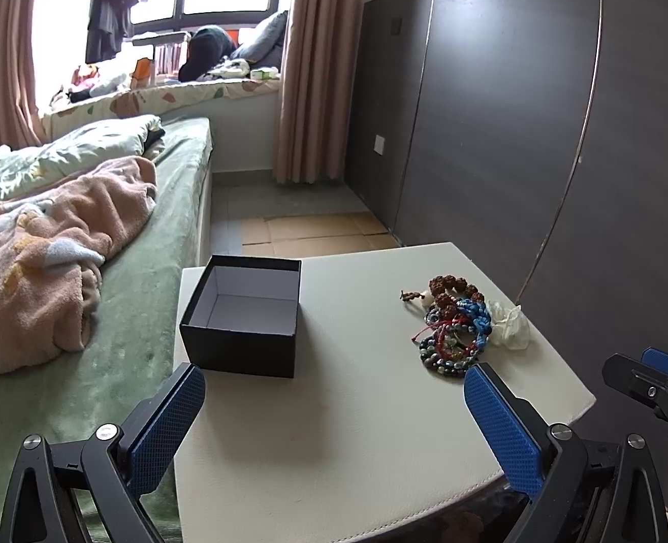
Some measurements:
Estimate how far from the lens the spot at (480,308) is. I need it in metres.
0.351m
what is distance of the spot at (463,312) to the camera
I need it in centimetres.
34.4cm
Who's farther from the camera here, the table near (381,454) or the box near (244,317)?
the box
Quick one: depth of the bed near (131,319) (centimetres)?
31.2cm
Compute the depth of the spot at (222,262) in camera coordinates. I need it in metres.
0.338m
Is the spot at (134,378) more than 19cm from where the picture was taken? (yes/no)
yes
